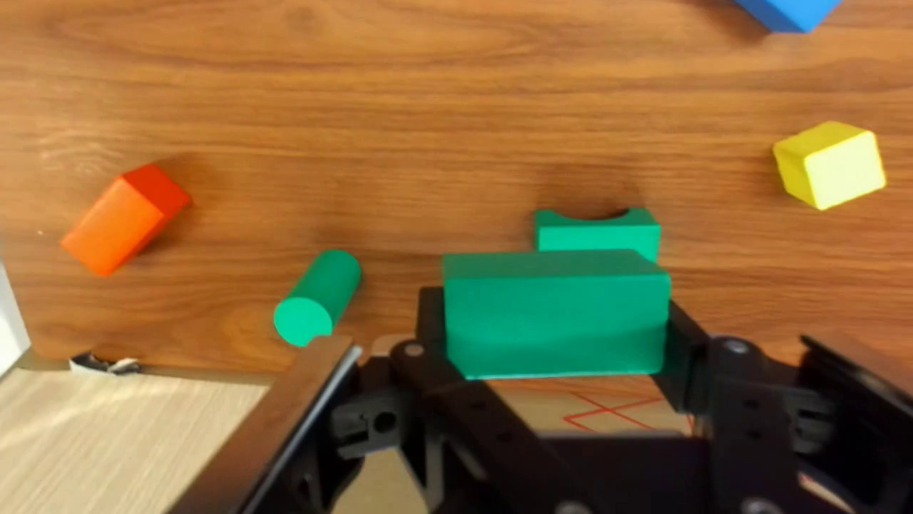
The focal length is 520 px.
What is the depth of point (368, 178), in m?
0.301
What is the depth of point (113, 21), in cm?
27.7
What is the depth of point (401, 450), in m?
0.120
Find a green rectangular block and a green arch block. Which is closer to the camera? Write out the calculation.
Green rectangular block: at (556, 335), depth ≈ 14.3 cm
Green arch block: at (598, 236), depth ≈ 26.9 cm
Compare the depths: 14.3 < 26.9
Answer: green rectangular block
